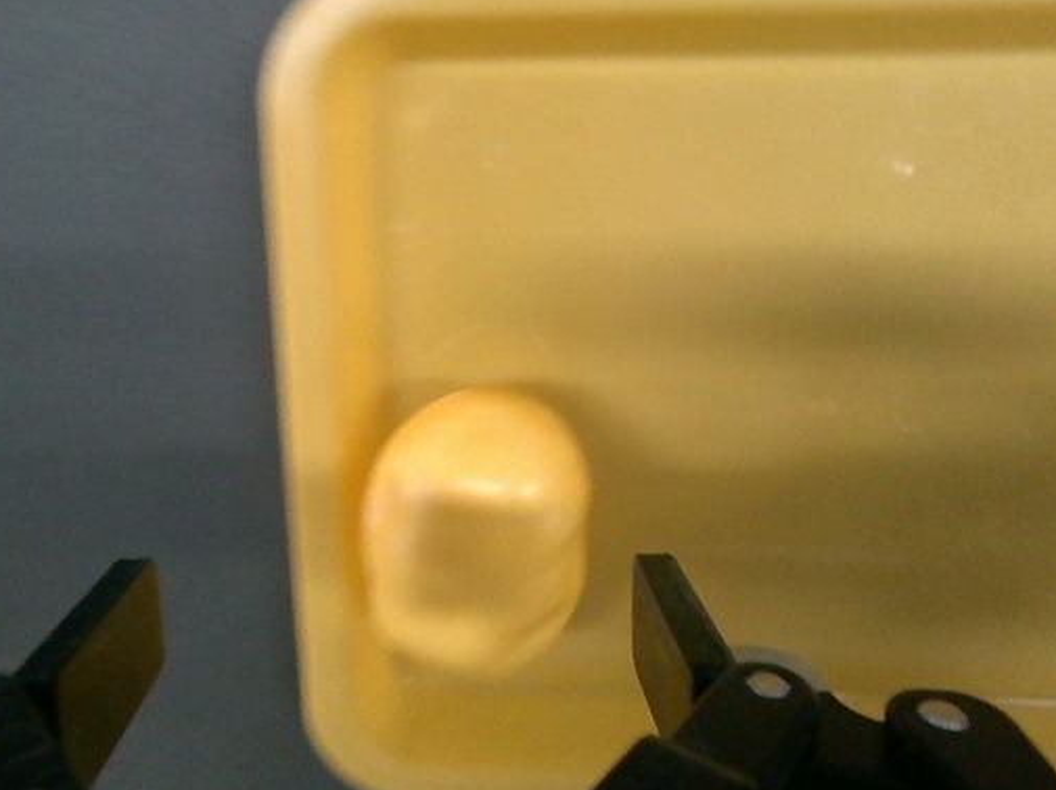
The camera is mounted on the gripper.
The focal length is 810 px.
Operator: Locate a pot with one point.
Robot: can't see any pot
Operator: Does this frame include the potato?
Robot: yes
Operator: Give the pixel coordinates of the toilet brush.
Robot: toilet brush not visible
